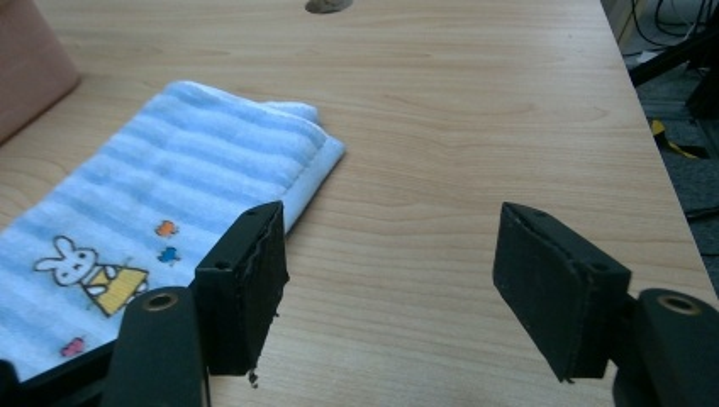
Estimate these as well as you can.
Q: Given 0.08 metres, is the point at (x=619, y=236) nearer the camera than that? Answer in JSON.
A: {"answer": false}
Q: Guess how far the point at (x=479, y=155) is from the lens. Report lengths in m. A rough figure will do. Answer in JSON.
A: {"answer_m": 0.21}
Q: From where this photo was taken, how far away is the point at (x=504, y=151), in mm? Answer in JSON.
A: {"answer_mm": 212}
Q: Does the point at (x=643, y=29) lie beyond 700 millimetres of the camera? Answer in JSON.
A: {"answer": true}
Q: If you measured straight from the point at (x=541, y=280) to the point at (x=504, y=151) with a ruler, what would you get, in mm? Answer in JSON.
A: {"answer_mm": 149}
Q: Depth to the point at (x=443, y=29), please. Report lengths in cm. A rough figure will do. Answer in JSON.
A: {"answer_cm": 31}
